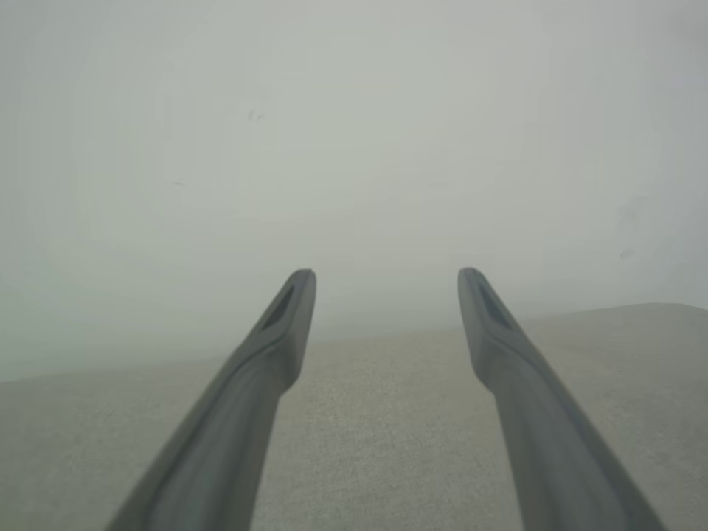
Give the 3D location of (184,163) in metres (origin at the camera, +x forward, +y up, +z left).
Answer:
(0.516, 0.139, 0.228)

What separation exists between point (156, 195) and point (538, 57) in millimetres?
616

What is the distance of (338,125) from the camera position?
528 mm

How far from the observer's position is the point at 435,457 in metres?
0.27

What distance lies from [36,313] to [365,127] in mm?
547

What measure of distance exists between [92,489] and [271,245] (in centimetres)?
36.7

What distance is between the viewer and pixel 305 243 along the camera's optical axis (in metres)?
0.58

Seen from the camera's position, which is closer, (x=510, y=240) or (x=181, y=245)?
(x=181, y=245)

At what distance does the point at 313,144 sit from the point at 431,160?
187 millimetres

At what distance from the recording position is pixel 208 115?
498 millimetres

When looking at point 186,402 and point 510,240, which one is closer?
point 186,402

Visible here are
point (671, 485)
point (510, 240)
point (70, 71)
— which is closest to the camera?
point (671, 485)

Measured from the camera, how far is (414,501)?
0.24 metres

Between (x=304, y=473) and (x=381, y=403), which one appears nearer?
(x=304, y=473)

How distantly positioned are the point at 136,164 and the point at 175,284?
7.00 inches

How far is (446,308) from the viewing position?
2.222 feet

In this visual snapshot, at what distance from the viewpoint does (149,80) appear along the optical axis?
1.555 feet

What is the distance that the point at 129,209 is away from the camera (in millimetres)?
528

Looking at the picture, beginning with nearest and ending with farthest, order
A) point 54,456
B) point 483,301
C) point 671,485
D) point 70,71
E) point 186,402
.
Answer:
point 483,301, point 671,485, point 54,456, point 186,402, point 70,71

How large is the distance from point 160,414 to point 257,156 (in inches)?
13.54

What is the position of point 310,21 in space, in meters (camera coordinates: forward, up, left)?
(0.476, 0.325, 0.058)

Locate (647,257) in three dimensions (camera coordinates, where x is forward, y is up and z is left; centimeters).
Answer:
(74.0, 1.6, -66.7)

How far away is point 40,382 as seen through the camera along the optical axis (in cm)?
38.9
